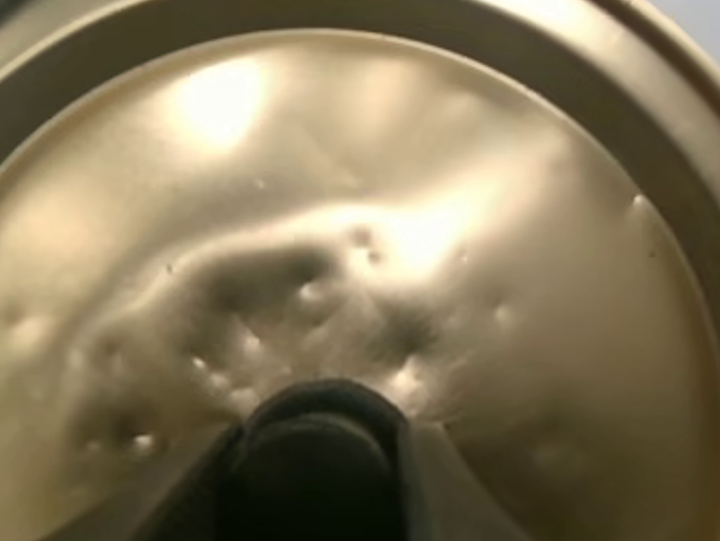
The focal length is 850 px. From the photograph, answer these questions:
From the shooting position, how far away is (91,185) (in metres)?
0.14

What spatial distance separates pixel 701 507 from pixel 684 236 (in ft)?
0.15

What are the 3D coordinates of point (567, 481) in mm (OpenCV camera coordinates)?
(34, 34, 135)

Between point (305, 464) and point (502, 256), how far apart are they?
46 mm

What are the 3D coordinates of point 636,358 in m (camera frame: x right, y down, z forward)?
(0.045, 0.014, 0.135)

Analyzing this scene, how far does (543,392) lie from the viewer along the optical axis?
13.4 centimetres

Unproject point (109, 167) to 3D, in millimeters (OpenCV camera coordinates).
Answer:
(-39, -16, 135)

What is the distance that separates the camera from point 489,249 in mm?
134

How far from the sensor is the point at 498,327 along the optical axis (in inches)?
5.28

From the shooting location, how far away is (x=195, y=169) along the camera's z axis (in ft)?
0.44

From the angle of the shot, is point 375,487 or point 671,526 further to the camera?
point 671,526

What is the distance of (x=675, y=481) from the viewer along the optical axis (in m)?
0.14

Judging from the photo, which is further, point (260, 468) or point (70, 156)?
point (70, 156)

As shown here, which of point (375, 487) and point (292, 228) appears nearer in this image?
point (375, 487)

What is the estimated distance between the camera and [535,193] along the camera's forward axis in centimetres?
13.5

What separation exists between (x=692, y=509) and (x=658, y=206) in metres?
0.05

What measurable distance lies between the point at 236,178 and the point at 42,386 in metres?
0.04

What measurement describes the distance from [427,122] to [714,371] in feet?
0.20

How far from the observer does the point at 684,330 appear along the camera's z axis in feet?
0.44

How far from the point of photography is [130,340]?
13.2cm
